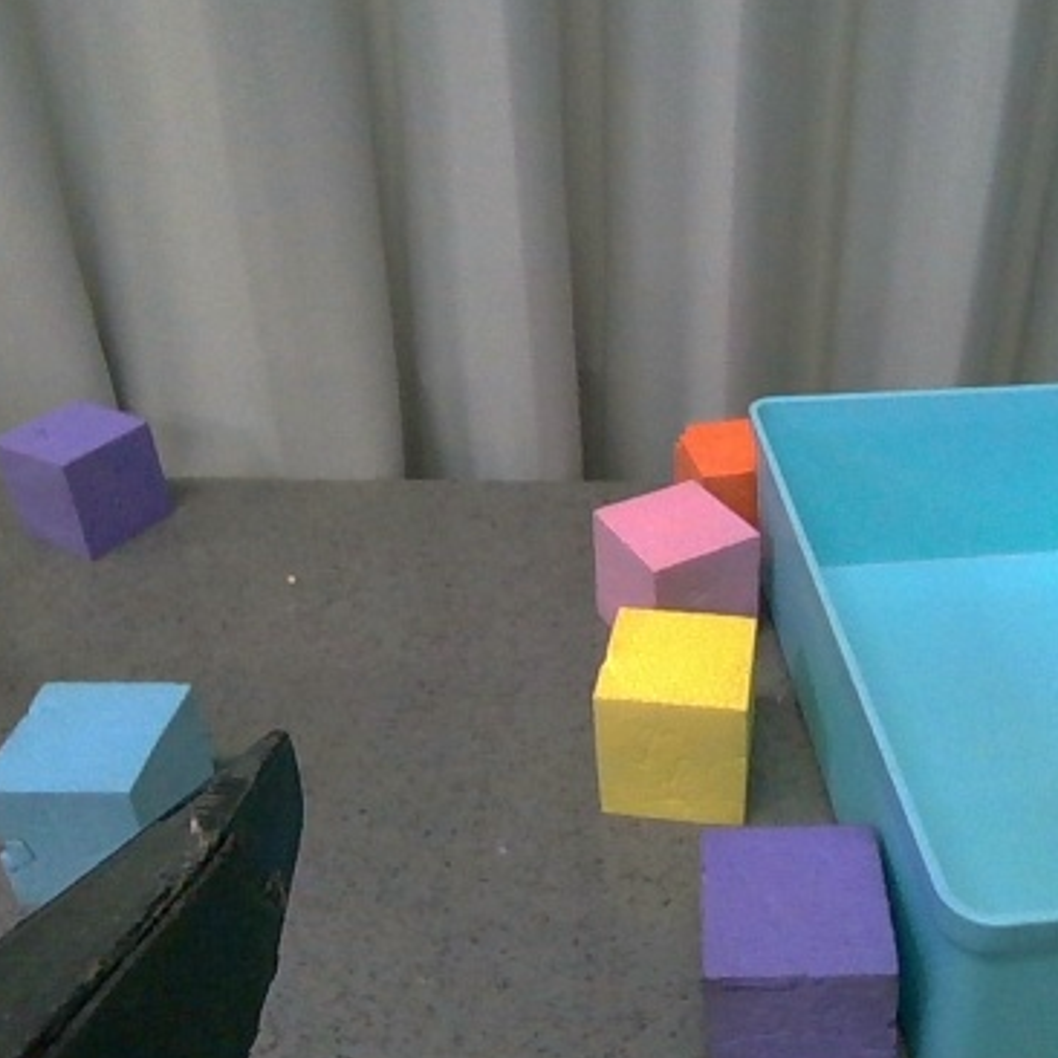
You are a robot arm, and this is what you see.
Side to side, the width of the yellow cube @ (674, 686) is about 6.0 centimetres.
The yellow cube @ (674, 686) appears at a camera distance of 43.9 centimetres.
